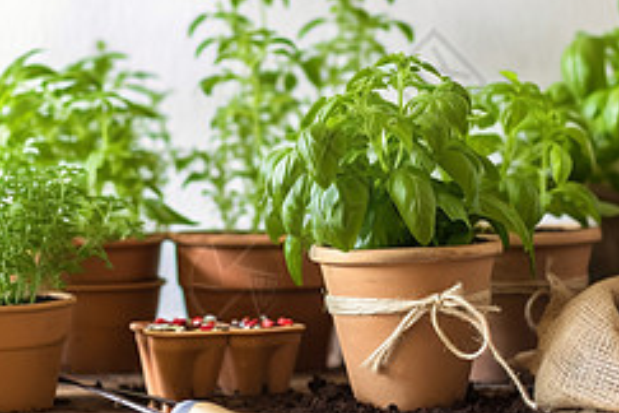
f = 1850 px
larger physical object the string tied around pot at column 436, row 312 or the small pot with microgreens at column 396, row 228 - the small pot with microgreens
